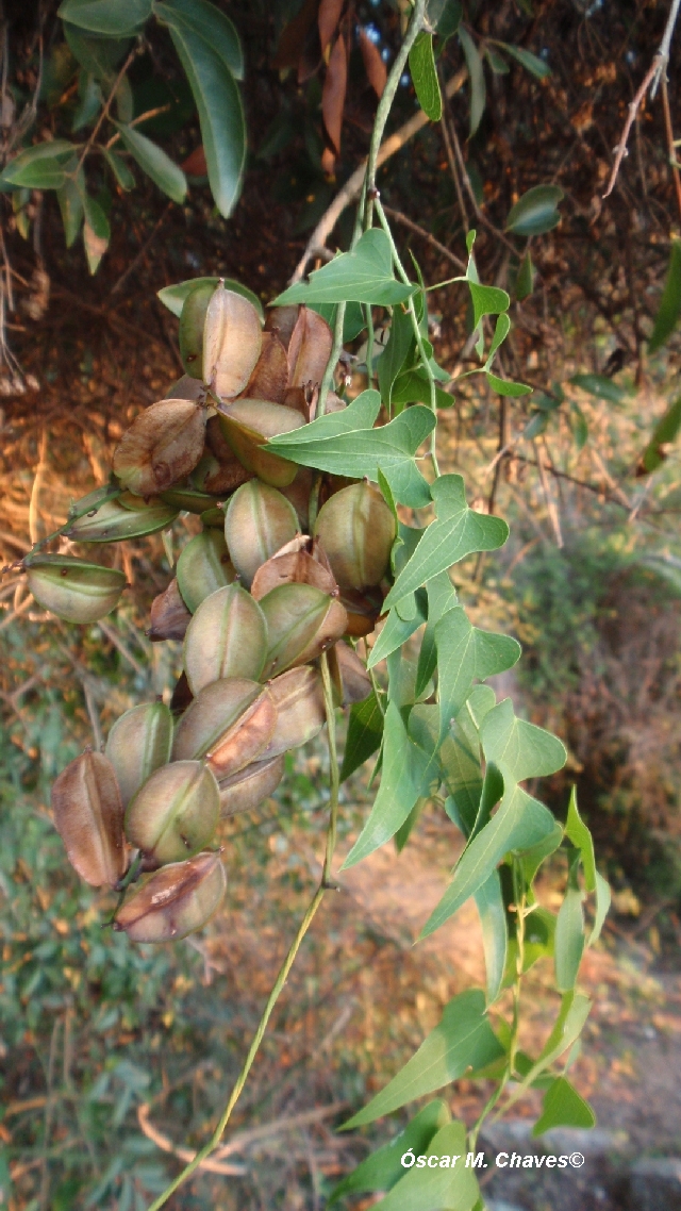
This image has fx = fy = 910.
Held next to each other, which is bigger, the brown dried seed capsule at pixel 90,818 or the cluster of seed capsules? the cluster of seed capsules
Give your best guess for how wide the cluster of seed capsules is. 8.8 cm
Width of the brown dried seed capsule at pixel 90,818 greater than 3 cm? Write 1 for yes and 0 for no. 0
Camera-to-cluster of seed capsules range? 22.3 cm
